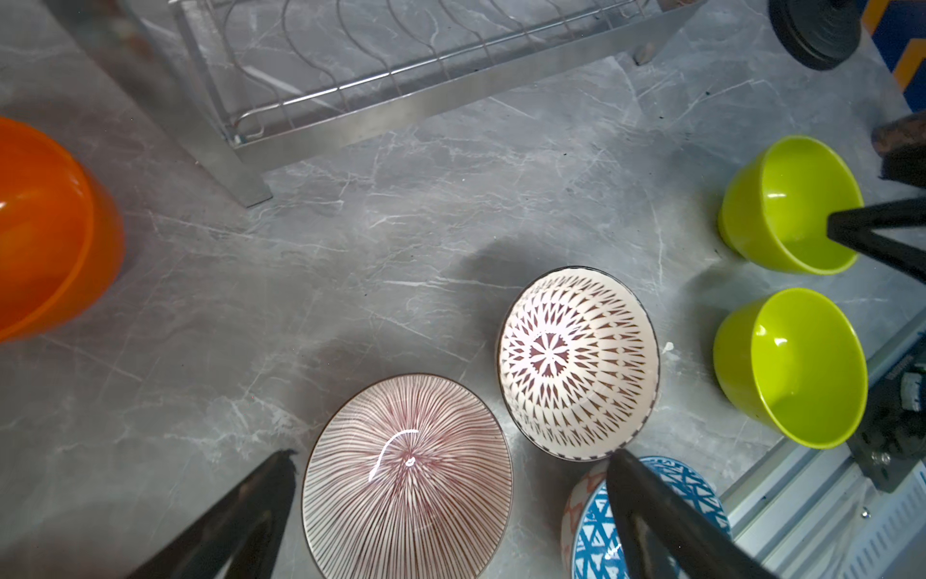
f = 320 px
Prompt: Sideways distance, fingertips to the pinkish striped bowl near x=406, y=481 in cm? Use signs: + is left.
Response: 3.1

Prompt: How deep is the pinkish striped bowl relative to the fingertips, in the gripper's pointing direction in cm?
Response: 7.4

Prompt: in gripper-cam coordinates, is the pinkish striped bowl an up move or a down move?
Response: down

